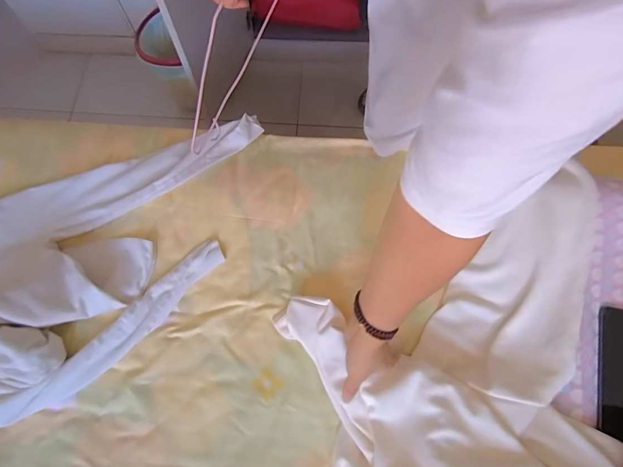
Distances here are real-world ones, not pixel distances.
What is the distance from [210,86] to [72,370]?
79.5 cm

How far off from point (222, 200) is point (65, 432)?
42.9 cm

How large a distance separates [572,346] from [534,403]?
0.092m

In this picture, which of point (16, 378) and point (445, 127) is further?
point (16, 378)

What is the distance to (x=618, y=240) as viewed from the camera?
55.7 centimetres

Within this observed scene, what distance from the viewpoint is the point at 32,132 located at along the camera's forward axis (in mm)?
673

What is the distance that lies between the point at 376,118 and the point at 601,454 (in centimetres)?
55.3

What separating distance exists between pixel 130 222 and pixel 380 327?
1.515 ft

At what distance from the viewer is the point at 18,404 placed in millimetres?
500

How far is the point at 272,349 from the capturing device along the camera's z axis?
579 mm

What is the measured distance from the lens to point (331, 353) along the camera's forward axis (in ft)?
1.791

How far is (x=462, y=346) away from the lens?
57.1 centimetres

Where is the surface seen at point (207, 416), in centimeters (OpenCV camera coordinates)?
(-16.0, 27.5, 55.0)

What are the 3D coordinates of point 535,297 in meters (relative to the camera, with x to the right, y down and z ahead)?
(0.314, 0.088, 0.544)

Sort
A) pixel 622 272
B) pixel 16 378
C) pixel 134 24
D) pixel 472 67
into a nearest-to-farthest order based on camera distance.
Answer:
1. pixel 472 67
2. pixel 16 378
3. pixel 622 272
4. pixel 134 24

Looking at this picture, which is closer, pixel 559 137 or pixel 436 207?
pixel 559 137

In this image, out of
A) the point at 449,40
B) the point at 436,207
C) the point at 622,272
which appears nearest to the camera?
the point at 436,207

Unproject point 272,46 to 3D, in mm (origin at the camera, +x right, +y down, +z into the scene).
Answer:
(-130, -600, 1137)

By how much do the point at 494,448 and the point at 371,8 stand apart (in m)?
0.651

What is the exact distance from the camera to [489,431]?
0.499 meters

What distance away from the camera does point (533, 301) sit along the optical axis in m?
0.544

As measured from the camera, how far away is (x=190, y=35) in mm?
775

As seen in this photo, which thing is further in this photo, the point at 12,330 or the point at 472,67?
the point at 12,330
